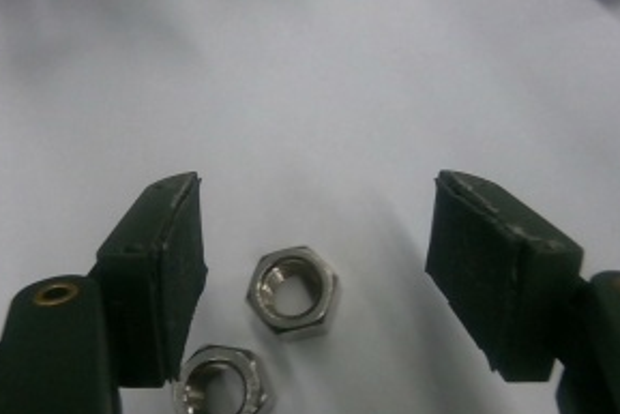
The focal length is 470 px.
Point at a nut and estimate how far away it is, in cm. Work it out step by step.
Position in the image: (213, 359)
Endpoints: (174, 394), (271, 394)
Size in the image = 271 - 174 = 97 px
True size ≈ 2.2 cm
Depth = focal length × true size / size in the image = 470 × 2.2 / 97 = 10.7 cm
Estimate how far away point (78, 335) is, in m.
0.062
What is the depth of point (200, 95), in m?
0.157
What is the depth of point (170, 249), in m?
0.079
